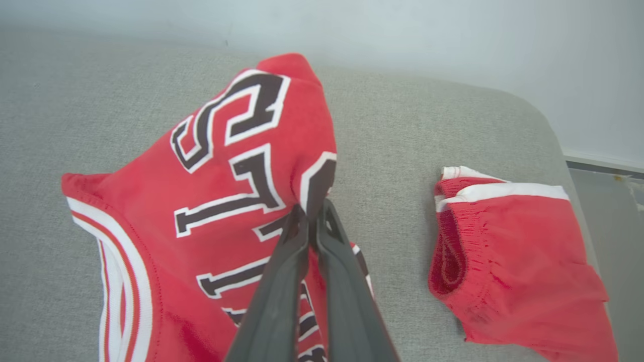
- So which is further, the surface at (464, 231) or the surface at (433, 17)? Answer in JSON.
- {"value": "surface at (433, 17)"}
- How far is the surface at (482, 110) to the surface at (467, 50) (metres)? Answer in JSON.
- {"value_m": 0.166}
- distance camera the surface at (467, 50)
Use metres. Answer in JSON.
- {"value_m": 0.403}
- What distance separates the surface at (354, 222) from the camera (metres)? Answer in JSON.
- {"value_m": 0.226}
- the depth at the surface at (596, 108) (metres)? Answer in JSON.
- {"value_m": 0.488}
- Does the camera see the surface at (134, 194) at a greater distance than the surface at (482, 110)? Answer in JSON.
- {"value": false}
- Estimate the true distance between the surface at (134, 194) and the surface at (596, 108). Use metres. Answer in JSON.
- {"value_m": 0.794}
